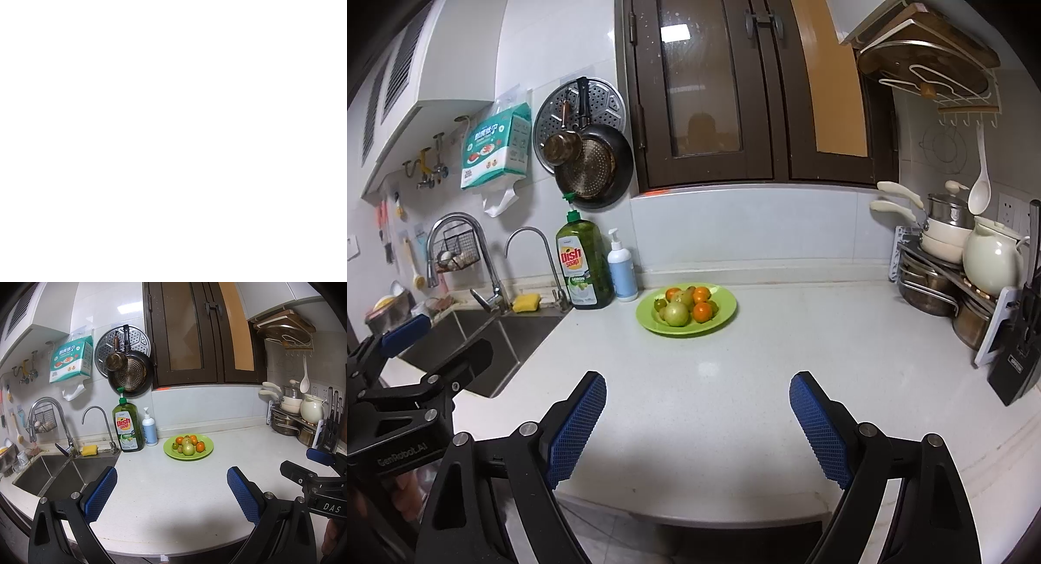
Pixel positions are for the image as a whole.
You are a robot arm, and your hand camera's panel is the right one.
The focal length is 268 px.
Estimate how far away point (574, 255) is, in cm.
57.7
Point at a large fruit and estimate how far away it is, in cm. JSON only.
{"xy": [676, 314], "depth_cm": 51.5}
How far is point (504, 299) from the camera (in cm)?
71.4
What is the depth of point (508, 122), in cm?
45.5
